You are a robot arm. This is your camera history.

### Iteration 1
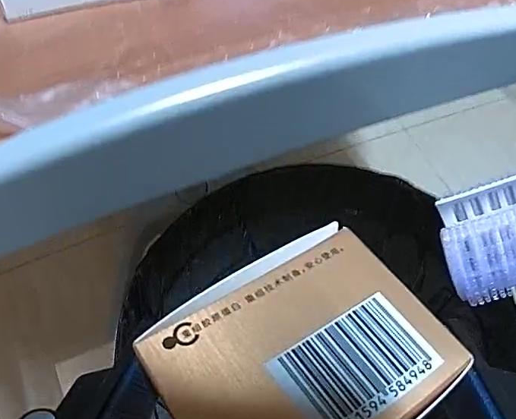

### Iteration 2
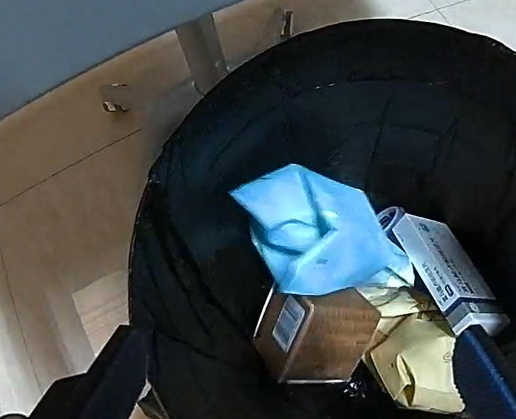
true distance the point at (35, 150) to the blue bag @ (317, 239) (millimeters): 935
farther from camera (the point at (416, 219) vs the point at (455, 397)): point at (416, 219)
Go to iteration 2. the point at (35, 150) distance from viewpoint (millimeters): 985
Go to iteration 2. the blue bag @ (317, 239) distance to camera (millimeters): 241
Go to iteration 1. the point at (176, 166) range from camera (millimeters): 138
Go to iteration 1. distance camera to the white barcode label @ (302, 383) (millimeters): 81
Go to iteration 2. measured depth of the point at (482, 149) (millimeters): 243
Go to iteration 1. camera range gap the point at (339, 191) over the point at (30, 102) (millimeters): 154
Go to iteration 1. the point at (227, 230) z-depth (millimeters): 300
